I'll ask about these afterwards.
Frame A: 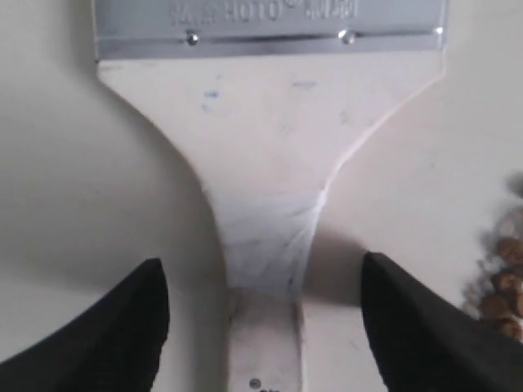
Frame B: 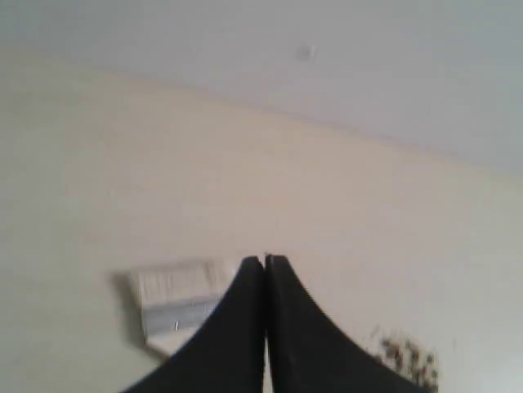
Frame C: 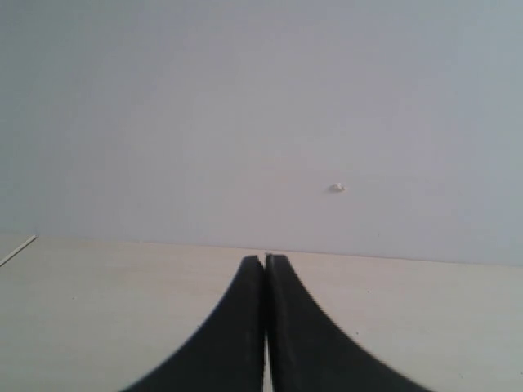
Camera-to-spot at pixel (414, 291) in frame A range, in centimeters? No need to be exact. 9cm
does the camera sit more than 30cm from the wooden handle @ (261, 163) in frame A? No
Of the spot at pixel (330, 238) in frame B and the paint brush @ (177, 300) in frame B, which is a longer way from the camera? The spot at pixel (330, 238) in frame B
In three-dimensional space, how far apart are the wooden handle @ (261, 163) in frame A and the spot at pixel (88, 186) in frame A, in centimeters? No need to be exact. 6cm
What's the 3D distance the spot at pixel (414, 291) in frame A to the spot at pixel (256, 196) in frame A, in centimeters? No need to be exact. 5cm
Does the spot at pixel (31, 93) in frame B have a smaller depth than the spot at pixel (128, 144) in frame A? No
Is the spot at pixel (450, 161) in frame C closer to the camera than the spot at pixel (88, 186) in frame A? No
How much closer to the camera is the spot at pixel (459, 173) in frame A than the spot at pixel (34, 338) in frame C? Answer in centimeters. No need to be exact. 34cm
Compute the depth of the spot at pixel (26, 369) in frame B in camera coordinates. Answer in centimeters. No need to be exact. 32cm
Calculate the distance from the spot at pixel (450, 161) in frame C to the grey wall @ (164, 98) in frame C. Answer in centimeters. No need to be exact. 45cm
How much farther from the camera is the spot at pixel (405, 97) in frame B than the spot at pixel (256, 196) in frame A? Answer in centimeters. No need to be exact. 47cm
